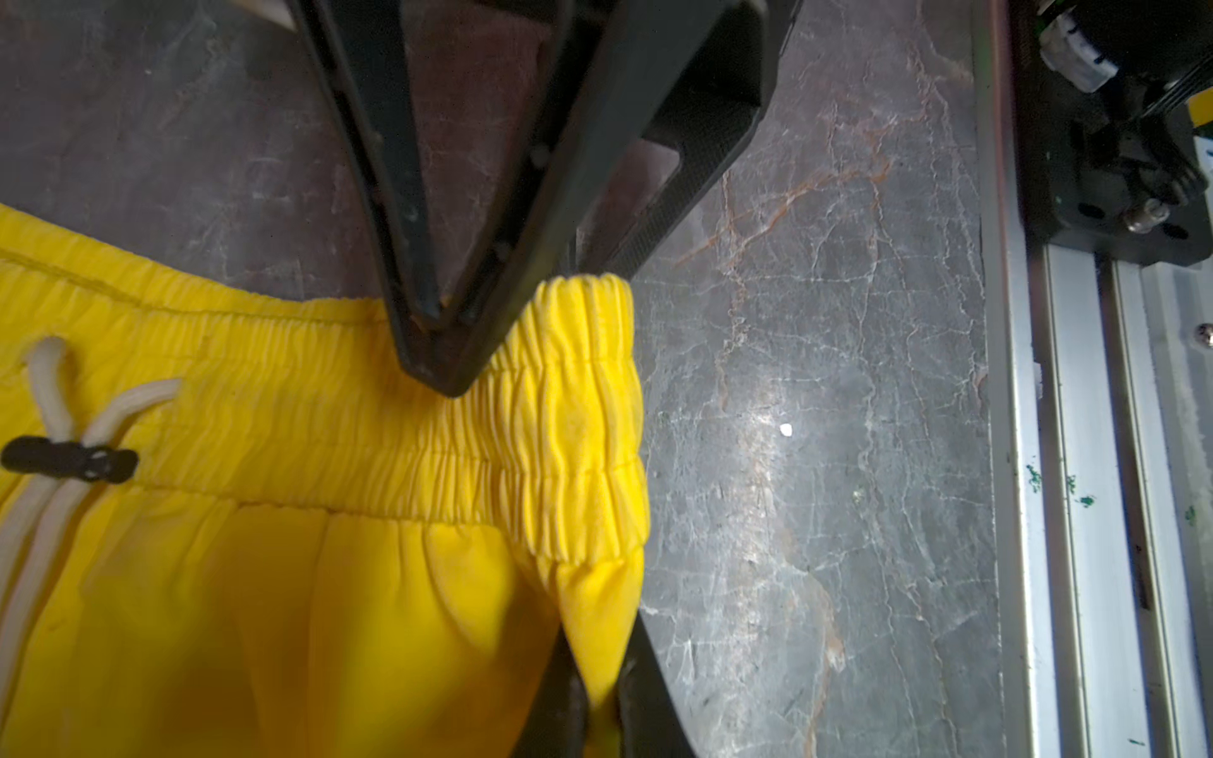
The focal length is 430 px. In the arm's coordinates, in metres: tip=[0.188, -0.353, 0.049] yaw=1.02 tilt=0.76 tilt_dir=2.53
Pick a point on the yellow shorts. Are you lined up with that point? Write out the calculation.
Yellow shorts: at (263, 591)
Going straight down, the gripper lands at: (591, 590)
Offset right in the image ~ -0.087 m
Offset up in the image ~ 0.004 m
Image right, in the arm's axes = (cos(yaw), sin(yaw)) = (cos(1.02), sin(1.02)) = (0.523, 0.852)
Image up, in the arm's axes = (-sin(yaw), cos(yaw)) = (-0.852, 0.523)
Move = offset right * image right + offset up * image up = -0.087 * (0.523, 0.852) + 0.004 * (-0.852, 0.523) = (-0.049, -0.072) m
Goal = tip + move = (0.188, -0.353) + (-0.049, -0.072) = (0.139, -0.425) m
Distance to move = sqrt((-0.049)**2 + (-0.072)**2) = 0.087 m
Lined up (within 0.02 m)? 0.087 >= 0.02, so no
